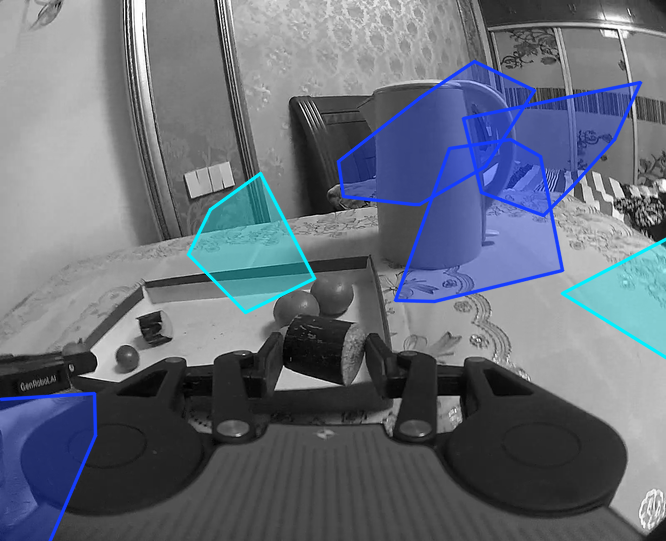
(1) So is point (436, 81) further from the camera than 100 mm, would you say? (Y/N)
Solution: Y
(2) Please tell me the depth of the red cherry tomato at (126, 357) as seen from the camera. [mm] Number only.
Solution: 263
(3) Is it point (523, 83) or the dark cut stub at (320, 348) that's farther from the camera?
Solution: point (523, 83)
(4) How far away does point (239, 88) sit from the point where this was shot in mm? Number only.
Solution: 989
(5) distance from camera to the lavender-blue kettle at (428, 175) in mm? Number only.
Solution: 345
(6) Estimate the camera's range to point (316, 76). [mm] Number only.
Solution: 1253
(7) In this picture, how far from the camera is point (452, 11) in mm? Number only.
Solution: 1863
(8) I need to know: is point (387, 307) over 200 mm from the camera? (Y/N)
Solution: Y
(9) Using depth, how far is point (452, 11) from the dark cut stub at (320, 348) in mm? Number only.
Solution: 3053
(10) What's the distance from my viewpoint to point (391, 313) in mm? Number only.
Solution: 305
